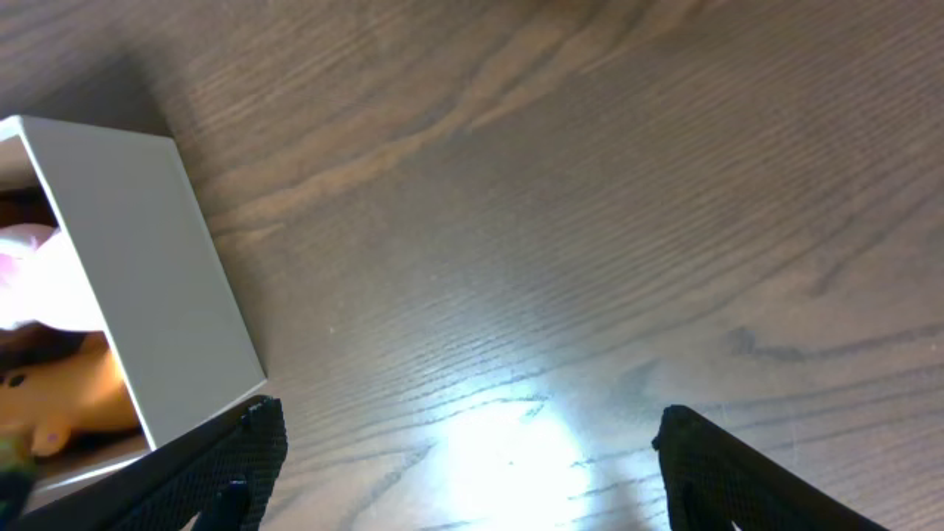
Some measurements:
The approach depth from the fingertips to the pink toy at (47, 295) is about 14.9 centimeters.
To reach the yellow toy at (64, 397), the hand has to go left.
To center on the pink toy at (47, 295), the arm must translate left.
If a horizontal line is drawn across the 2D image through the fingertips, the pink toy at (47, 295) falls above it.
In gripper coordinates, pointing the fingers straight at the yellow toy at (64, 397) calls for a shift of 25.1 centimeters left and 12.6 centimeters down.
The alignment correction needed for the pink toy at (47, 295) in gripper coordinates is 22.5 centimeters left and 4.9 centimeters down.
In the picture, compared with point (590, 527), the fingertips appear higher.
